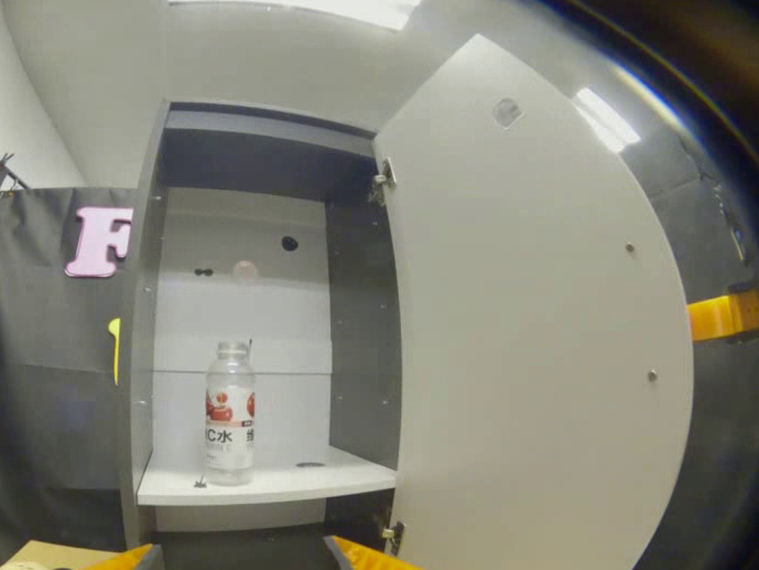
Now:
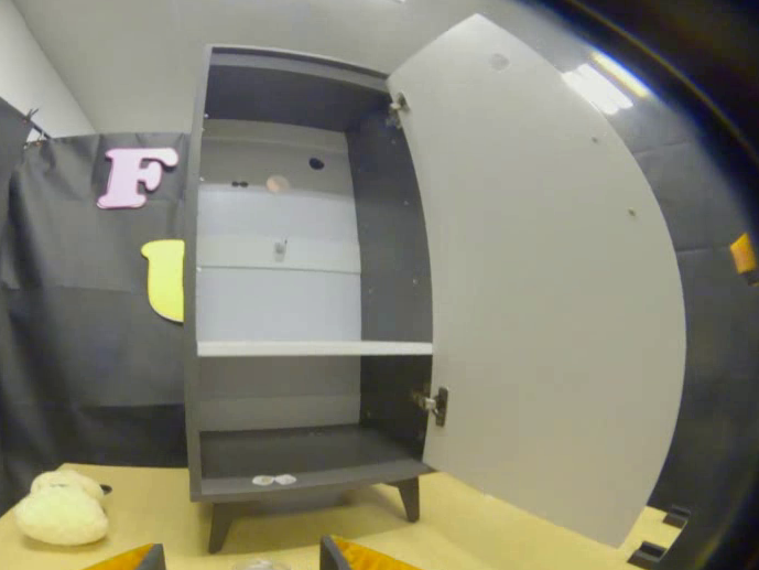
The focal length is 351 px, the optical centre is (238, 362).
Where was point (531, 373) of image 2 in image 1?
[495, 530]
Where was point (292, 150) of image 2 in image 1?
[264, 227]
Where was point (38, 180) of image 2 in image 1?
[6, 239]
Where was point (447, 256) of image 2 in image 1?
[423, 381]
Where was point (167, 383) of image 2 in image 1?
hidden
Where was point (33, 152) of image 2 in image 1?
[4, 205]
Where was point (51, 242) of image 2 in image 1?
[16, 312]
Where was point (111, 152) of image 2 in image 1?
[83, 211]
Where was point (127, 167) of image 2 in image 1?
[97, 229]
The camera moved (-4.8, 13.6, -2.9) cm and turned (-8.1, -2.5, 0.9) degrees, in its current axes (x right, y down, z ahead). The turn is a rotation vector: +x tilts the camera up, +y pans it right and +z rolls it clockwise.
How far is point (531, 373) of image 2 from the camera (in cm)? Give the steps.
In image 1: (495, 530)
Lens distortion: too large to triangulate
Depth ≈ 28.0 cm
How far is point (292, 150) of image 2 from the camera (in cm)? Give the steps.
In image 1: (264, 227)
Lens distortion: too large to triangulate
Depth ≈ 66.5 cm
